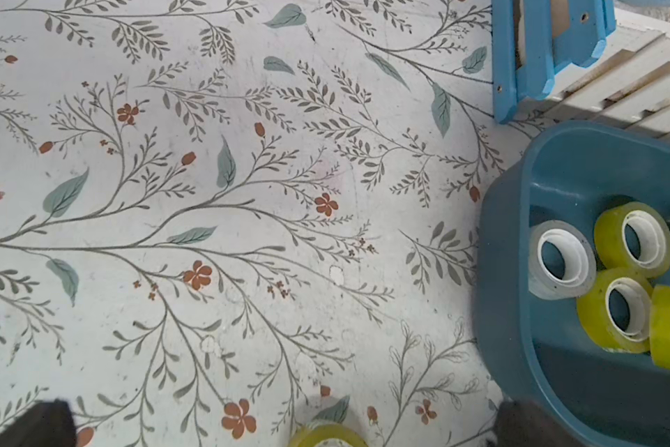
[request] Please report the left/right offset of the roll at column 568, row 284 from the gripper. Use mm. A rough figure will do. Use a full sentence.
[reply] Lining my fingers up with the roll at column 568, row 284 takes a sideways move of 172mm to the right.
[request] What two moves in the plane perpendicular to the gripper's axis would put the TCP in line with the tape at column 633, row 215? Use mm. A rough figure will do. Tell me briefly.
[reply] Move 233mm to the right and 90mm down.
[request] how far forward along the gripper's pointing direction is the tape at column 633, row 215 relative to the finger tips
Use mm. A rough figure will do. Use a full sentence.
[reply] Projected onto the approach axis, the distance from the fingertips to the tape at column 633, row 215 comes to 210mm.
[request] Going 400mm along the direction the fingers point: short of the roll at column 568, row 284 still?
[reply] nope
